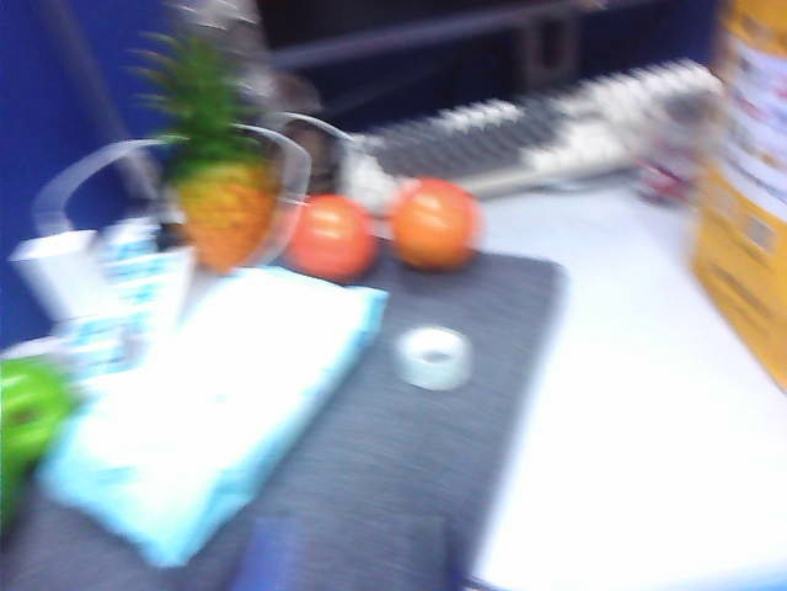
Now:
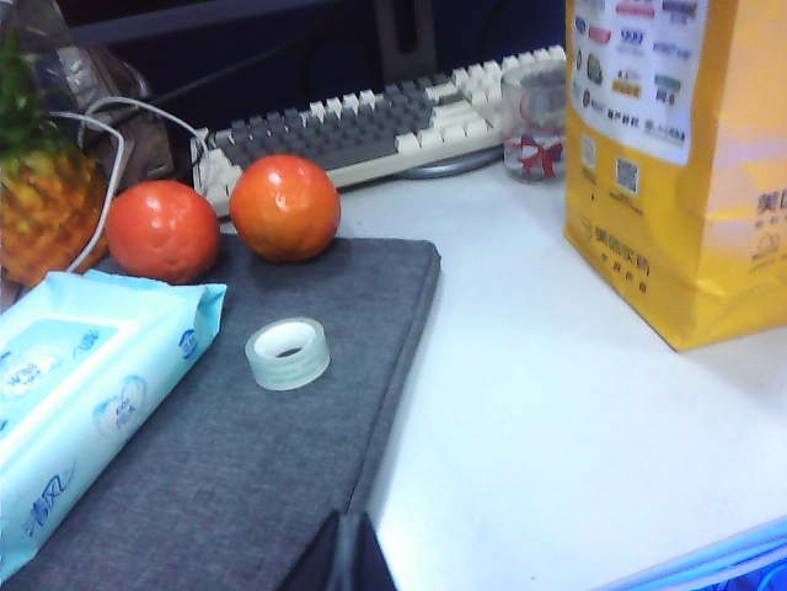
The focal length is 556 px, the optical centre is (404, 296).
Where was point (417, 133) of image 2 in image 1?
[555, 153]
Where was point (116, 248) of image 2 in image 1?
[299, 252]
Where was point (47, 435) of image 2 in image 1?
[265, 407]
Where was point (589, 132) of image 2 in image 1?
[730, 190]
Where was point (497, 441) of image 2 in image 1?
[611, 458]
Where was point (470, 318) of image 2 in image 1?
[593, 341]
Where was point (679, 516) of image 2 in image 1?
[767, 546]
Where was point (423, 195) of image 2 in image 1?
[555, 211]
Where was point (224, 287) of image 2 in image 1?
[386, 294]
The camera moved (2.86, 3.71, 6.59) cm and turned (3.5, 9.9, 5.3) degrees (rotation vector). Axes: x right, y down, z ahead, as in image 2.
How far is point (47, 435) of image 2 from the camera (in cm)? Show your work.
In image 1: (265, 407)
Lens distortion: small
Without the rotation = (265, 407) rotated by (-3.5, -9.9, -5.3) degrees = (168, 469)
Parallax in x = 168 − 47 = 121 px
Pixels from centre = 168 − 404 = -236 px
Depth = (focal length × move right − pixels from centre × move ahead) / parallax = (556 × 2.86 − (-236) × 6.59) / 121 = (1590.16 − (-1555.24)) / 121 = 3145.4 / 121 = 26.0 cm
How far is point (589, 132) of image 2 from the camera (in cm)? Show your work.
In image 1: (730, 190)
Lens distortion: small
Without the rotation = (730, 190) rotated by (-3.5, -9.9, -5.3) degrees = (601, 209)
Parallax in y = 209 − 132 = 77 px
Pixels from centre = 209 − 296 = -87 px
Depth = (focal length × move down − pixels from centre × move ahead) / parallax = (556 × 3.71 − (-87) × 6.59) / 77 = (2062.76 − (-573.33)) / 77 = 2636.09 / 77 = 34.2 cm
